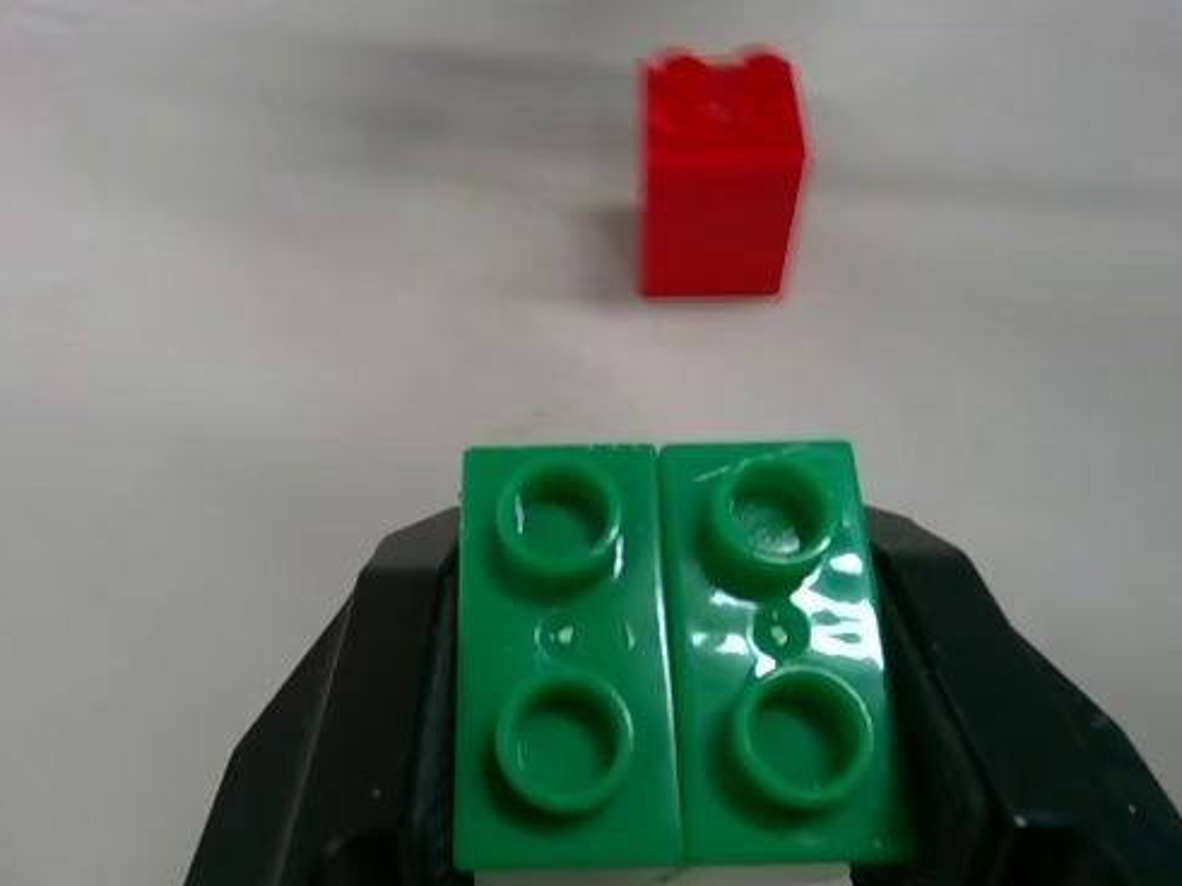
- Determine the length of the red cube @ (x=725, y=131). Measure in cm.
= 4.6
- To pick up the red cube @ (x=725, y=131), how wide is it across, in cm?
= 2.9
